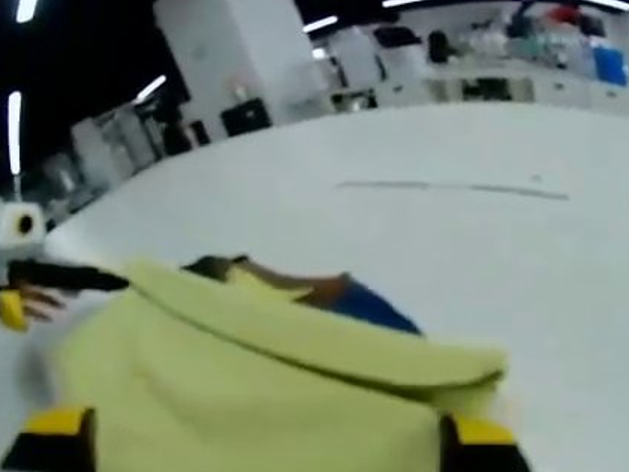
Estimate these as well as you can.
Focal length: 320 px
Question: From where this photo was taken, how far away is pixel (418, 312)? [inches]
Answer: It's 7 inches away.

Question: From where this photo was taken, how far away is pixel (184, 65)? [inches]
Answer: It's 106 inches away.

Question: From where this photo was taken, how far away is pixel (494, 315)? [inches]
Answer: It's 7 inches away.

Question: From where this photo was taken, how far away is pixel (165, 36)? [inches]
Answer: It's 102 inches away.

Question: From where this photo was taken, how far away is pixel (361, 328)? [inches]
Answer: It's 7 inches away.

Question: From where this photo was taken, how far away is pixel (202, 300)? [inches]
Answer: It's 9 inches away.

